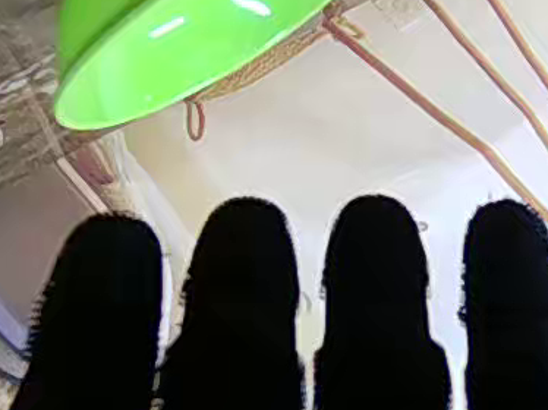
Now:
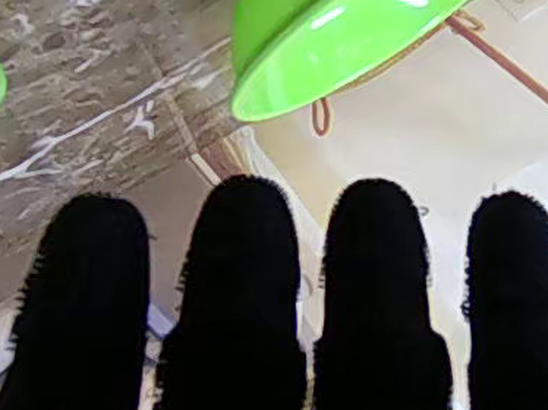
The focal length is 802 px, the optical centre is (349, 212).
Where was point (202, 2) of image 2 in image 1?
[31, 6]
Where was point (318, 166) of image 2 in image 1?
[192, 172]
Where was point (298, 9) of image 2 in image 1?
[113, 19]
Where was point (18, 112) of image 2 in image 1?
out of view
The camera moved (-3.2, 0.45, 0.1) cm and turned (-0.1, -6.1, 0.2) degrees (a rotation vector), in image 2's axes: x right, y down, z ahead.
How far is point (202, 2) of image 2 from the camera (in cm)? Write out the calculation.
In image 1: (31, 6)
Lens distortion: small
Corrected for the turn = (31, 6) rotated by (0.1, 6.1, -0.2) degrees = (125, 13)
Parallax in x = 125 − 202 = -77 px
Pixels from centre = 125 − 349 = -224 px
Depth = (focal length × move right − pixels from centre × move ahead) ÷ parallax = (802 × (-3.2) − (-224) × 0.1) ÷ (-77) = (-2566.4 − (-22.4)) ÷ (-77) = -2544 ÷ (-77) = 33.0 cm
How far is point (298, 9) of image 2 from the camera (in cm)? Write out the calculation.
In image 1: (113, 19)
Lens distortion: small
Corrected for the turn = (113, 19) rotated by (0.1, 6.1, -0.2) degrees = (203, 23)
Parallax in x = 203 − 298 = -95 px
Pixels from centre = 203 − 349 = -146 px
Depth = (focal length × move right − pixels from centre × move ahead) ÷ parallax = (802 × (-3.2) − (-146) × 0.1) ÷ (-95) = (-2566.4 − (-14.6)) ÷ (-95) = -2551.8 ÷ (-95) = 26.9 cm
